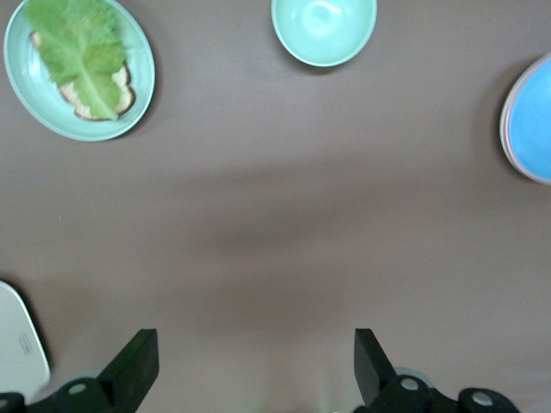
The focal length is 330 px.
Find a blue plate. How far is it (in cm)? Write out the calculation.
Location: (324, 32)
Edge pixels: (276, 33), (371, 33)
Size in pixels = 371 - 276 = 95 px
Actual size ≈ 12.6 cm
Distance from the camera = focal length · actual size / size in pixels = 330 · 12.6 / 95 = 43.8 cm
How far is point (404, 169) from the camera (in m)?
0.54
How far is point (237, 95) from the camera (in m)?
0.50
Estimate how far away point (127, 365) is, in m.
0.12
